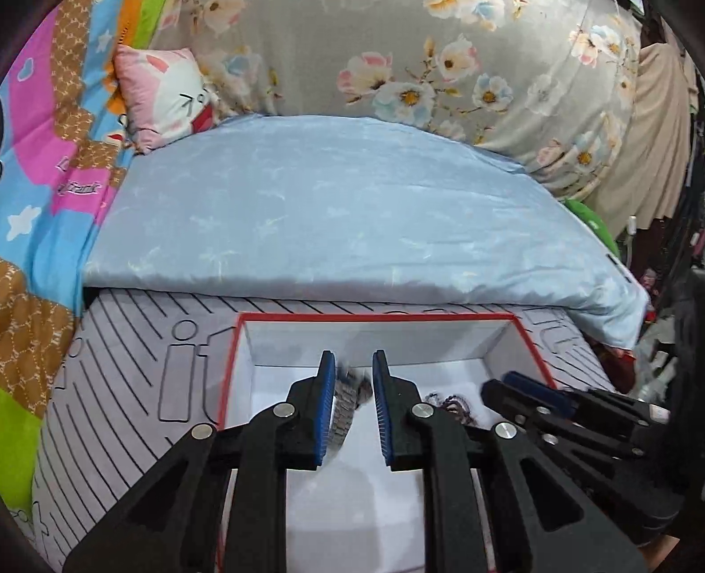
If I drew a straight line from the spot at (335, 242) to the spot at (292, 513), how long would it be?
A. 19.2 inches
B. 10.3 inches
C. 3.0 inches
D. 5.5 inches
B
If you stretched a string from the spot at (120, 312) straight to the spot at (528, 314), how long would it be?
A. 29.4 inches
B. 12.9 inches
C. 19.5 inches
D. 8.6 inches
C
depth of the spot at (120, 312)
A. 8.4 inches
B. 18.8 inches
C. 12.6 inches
A
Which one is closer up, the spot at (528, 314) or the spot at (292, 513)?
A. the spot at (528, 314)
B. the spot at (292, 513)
B
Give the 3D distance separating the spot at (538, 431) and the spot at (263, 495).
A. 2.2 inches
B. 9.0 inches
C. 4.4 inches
C
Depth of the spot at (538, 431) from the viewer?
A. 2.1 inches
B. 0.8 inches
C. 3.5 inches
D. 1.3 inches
C
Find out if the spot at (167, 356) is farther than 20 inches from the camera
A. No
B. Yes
A
